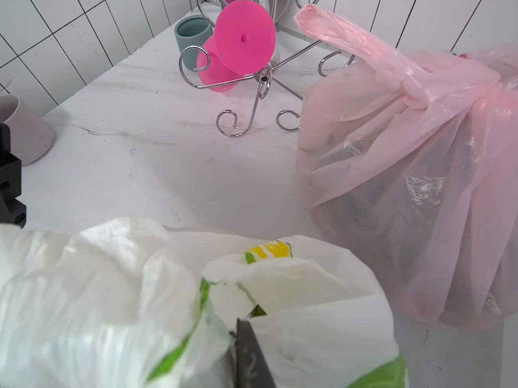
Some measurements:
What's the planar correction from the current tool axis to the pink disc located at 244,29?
right by 27 millimetres / up by 105 millimetres
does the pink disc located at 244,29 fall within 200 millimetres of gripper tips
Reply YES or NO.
NO
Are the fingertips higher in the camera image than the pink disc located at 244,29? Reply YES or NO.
NO
